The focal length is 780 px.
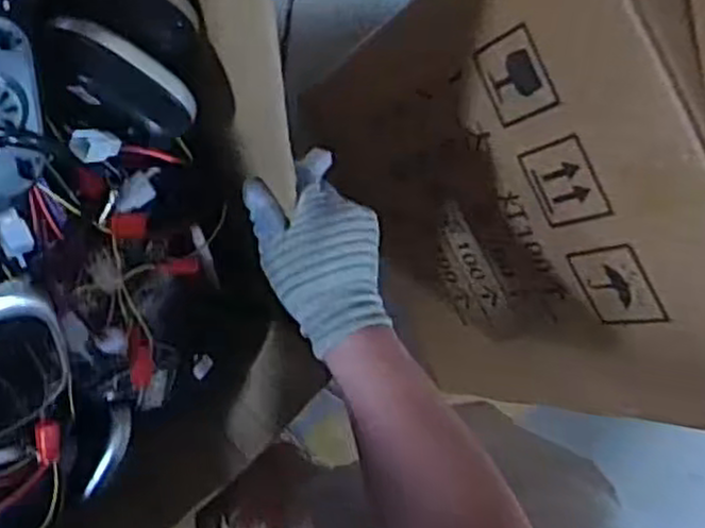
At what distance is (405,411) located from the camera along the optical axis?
1.662 feet

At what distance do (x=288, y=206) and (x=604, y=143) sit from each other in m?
0.239

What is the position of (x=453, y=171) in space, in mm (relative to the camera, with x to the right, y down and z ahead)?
(87, -86, 782)

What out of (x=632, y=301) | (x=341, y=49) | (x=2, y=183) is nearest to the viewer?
(x=2, y=183)

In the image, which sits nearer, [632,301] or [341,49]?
[632,301]

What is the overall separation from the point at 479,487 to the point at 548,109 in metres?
0.312

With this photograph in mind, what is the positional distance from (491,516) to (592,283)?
28.8 cm

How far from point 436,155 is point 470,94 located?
9.1cm

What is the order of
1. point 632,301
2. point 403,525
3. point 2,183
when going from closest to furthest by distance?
point 2,183 < point 403,525 < point 632,301

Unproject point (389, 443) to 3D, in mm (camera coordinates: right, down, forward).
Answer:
(20, 112, 501)

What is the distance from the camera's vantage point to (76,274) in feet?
1.713

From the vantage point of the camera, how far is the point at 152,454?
764 millimetres

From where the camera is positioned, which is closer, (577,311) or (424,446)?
(424,446)

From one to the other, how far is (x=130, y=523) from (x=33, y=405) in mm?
297

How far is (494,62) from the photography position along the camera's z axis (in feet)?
2.230

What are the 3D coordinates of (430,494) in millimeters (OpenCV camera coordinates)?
(42, 136, 479)

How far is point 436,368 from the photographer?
1.063 metres

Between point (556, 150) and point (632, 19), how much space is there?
0.400 feet

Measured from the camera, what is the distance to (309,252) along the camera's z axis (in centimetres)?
53.3

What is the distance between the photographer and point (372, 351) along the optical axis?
20.78 inches

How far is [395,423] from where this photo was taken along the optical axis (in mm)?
504

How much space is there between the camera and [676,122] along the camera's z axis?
566mm

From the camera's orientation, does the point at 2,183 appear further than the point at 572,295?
No
